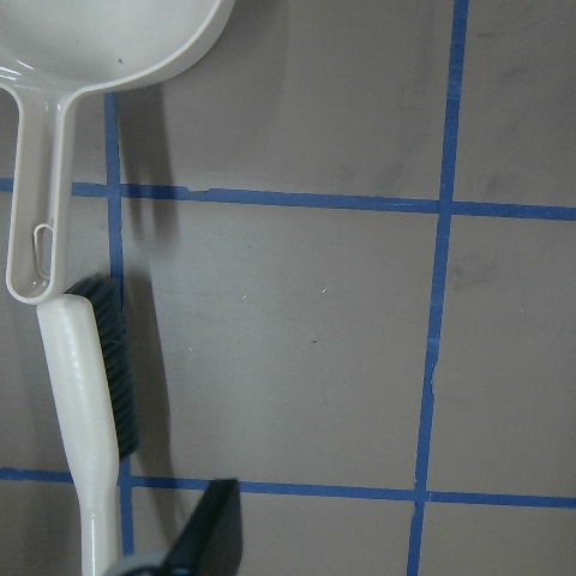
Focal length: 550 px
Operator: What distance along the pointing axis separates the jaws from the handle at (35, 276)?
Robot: 191 mm
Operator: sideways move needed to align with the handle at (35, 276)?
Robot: 220 mm left
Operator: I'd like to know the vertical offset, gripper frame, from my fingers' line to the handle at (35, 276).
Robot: 48 mm up
